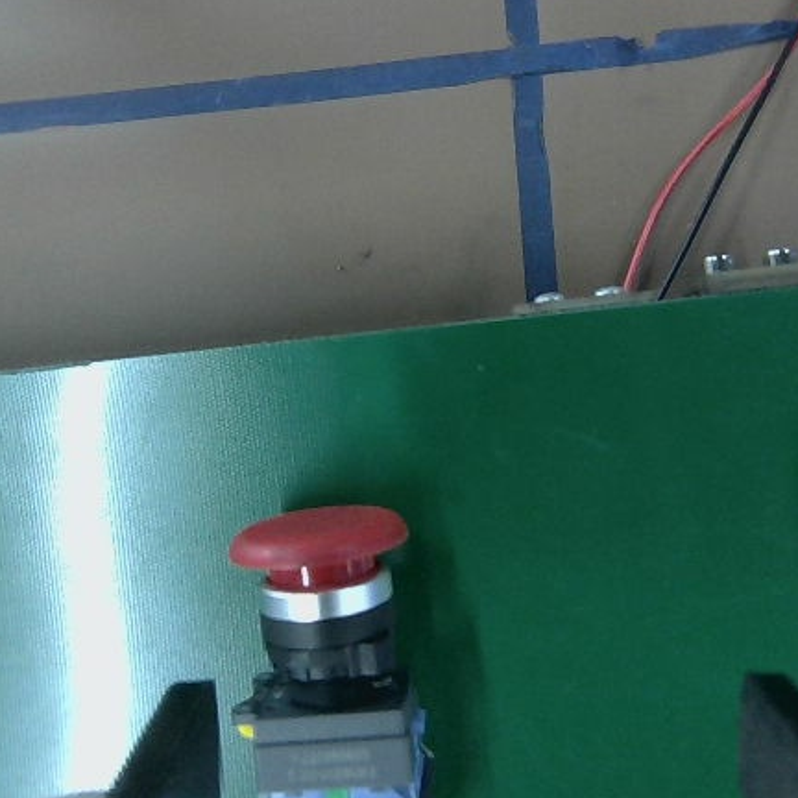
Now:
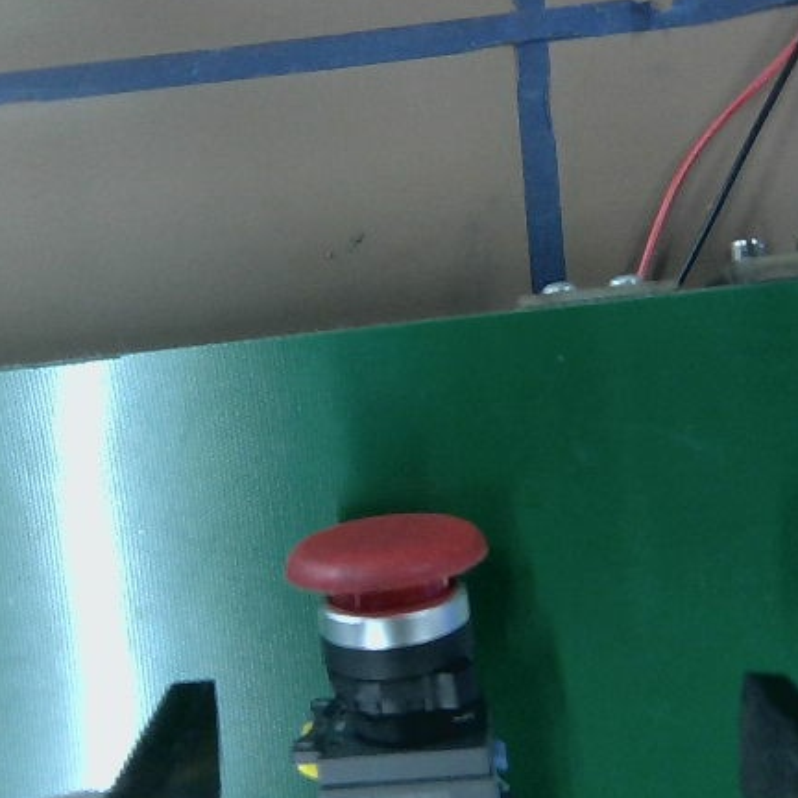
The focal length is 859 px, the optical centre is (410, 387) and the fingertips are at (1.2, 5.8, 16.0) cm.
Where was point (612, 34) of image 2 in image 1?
[600, 68]
